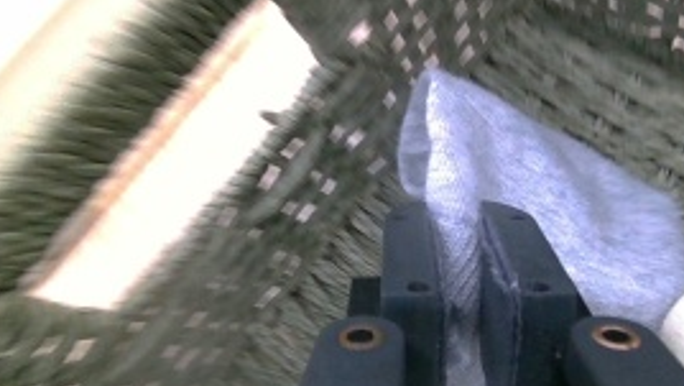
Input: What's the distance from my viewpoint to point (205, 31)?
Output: I'd say 4.4 inches.
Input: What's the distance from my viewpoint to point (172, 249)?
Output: I'd say 5.6 inches.
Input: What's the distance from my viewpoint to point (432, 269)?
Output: I'd say 3.2 inches.
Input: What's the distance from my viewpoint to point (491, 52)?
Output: I'd say 7.9 inches.
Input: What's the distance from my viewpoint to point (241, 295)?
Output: I'd say 6.8 inches.
